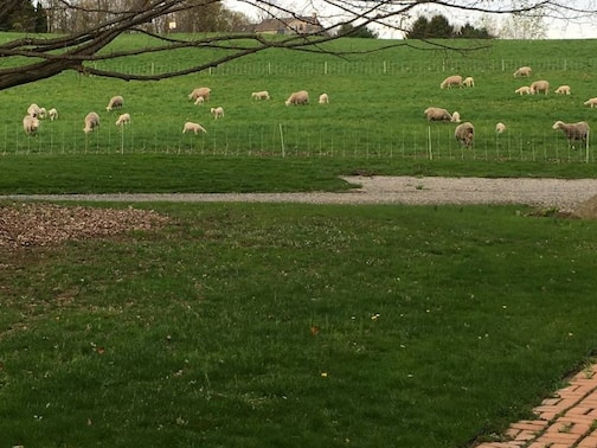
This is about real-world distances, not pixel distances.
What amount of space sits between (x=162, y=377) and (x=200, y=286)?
323 cm

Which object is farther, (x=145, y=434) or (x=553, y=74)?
(x=553, y=74)

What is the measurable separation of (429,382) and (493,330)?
6.33 feet

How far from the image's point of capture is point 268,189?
2337cm

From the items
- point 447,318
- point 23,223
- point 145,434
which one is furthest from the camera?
point 23,223

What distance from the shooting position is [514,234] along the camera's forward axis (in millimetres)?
15473

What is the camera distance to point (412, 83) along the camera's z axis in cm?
4922

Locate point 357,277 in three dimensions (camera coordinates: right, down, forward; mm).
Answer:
(642, 582, 11506)

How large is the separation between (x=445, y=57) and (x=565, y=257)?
146ft

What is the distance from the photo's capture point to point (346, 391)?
7.44m

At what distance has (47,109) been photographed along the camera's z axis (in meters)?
41.9

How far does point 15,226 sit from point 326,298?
5.92m

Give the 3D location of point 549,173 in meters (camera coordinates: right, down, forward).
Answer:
(6.55, -1.33, 27.30)

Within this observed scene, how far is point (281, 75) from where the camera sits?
2097 inches

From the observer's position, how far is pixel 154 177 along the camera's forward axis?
24918mm

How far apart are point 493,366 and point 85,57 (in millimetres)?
6492

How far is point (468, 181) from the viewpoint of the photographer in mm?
25226

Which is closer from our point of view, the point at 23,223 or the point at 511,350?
the point at 511,350

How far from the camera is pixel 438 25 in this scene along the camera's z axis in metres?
14.7

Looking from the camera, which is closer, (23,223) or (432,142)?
(23,223)

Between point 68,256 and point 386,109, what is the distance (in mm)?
29633

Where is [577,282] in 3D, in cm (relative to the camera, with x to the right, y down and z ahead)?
(316, 66, 1193)

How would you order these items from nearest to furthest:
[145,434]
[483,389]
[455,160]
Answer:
[145,434]
[483,389]
[455,160]
